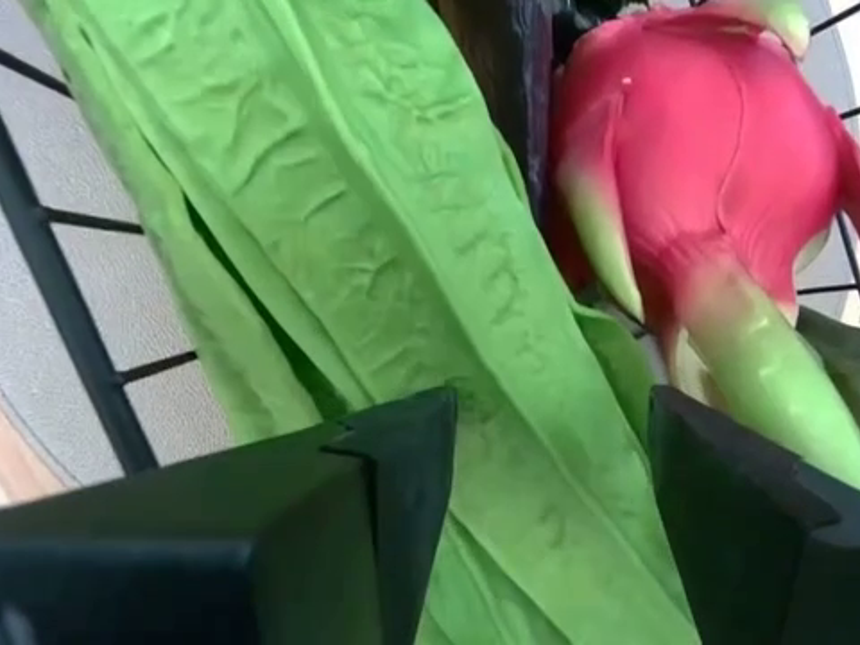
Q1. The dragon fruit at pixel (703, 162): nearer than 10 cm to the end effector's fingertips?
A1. Yes

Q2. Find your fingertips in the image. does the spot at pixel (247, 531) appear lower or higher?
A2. Lower

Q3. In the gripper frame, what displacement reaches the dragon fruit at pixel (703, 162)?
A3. Right by 4.6 cm; up by 4.2 cm; forward by 6.0 cm

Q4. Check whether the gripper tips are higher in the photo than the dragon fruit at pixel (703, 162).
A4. No

